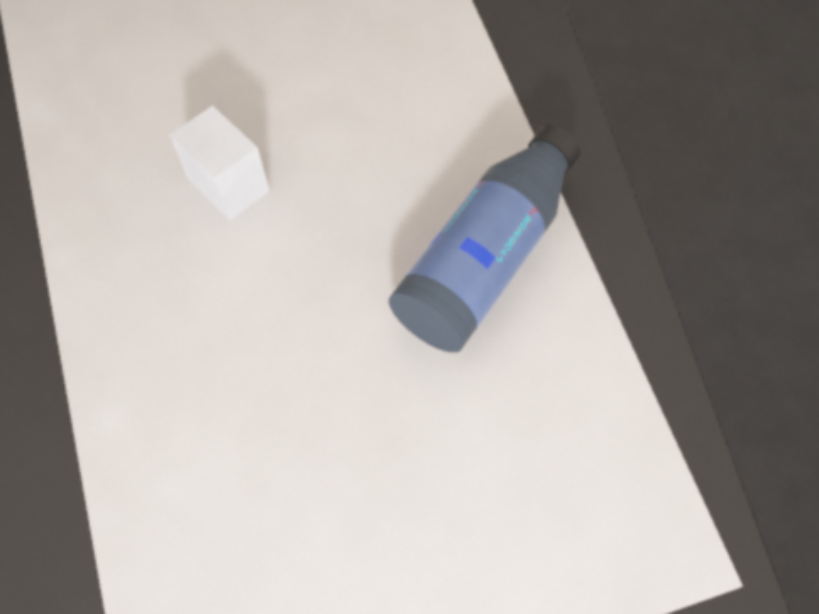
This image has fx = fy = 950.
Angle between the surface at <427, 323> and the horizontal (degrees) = 90
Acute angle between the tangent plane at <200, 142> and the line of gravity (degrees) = 90
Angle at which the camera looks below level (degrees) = 62
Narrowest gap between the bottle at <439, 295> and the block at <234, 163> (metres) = 0.117
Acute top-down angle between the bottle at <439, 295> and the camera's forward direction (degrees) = 37
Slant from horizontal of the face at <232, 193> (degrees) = 90
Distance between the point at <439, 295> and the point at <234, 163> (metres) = 0.151
